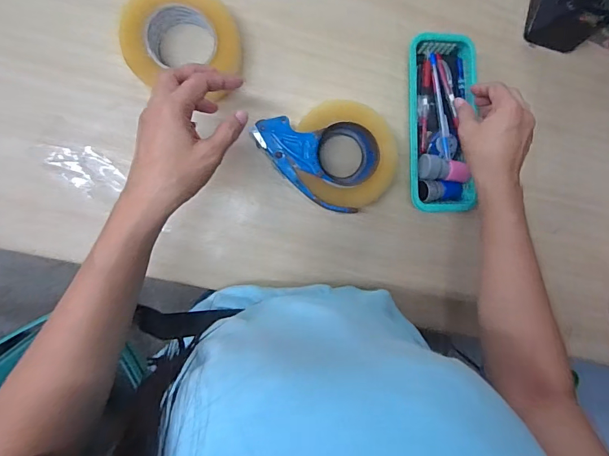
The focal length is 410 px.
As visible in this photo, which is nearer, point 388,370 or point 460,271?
point 388,370

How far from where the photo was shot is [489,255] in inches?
15.81

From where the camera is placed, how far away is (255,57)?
51.5 centimetres

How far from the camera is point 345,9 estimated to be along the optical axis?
53.0cm

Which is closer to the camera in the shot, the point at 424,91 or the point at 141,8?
the point at 141,8

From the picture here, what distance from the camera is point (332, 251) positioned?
1.769ft

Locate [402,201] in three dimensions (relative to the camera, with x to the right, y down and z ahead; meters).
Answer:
(0.134, -0.037, 0.538)

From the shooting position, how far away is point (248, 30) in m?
0.513

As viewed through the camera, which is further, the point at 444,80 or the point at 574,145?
the point at 574,145

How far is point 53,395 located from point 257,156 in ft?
1.033

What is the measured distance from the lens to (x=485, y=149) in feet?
1.306

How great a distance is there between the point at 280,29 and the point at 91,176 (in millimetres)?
303

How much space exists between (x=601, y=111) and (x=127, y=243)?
66.7 cm

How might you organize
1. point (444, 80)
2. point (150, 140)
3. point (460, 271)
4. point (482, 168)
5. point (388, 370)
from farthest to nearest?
point (460, 271) → point (444, 80) → point (482, 168) → point (150, 140) → point (388, 370)

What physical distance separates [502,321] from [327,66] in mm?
379

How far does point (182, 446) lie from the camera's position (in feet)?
0.618

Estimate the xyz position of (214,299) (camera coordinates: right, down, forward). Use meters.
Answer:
(-0.098, 0.077, 0.476)

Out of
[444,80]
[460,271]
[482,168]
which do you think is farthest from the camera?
[460,271]

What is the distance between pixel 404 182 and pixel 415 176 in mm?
31

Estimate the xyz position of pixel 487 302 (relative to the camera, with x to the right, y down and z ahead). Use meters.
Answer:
(0.184, 0.073, 0.403)

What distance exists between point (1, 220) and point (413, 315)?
0.532 meters

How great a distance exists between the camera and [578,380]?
86.5 centimetres

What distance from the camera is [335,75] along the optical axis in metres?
0.536
